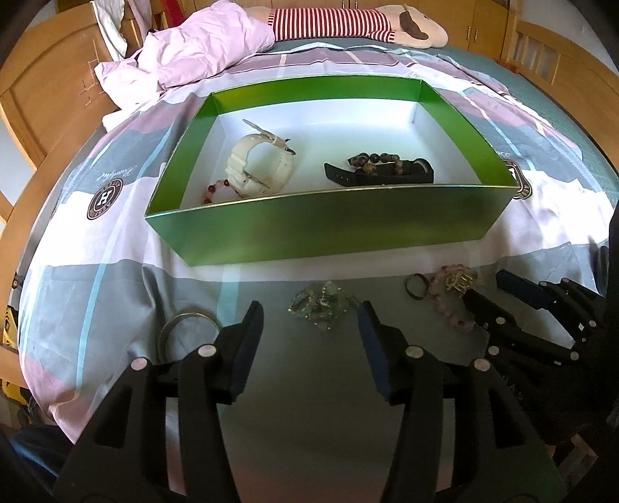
the green box at (x=329, y=228) camera range (cm) = 15.6
depth reading for the spot at (x=351, y=63) (cm) = 46.3
farther from viewpoint the spot at (x=180, y=192) vs the white watch = white watch
